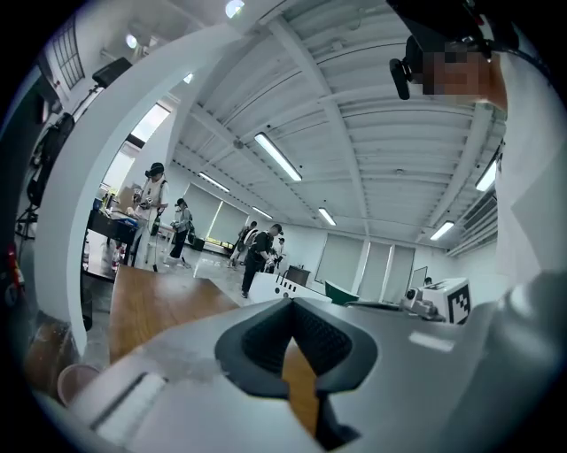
Tell me how far into the scene the point at 242,176 sits, measured from the camera. (Unit: m) -> 3.78
The point at 205,310 or the point at 380,133: which one is farther away from the camera? -> point at 380,133
The point at 300,112 closer than the point at 231,128? Yes or no? -> yes
For this image, determine the depth of the point at 209,133. (Unit: m) -> 2.21
